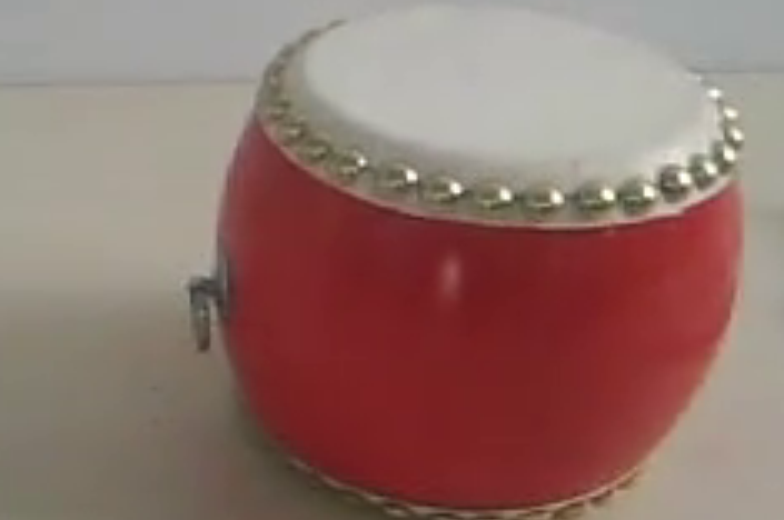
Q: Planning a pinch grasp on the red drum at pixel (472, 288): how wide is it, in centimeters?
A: 13.3 cm
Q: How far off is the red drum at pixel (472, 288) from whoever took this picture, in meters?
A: 0.383 m
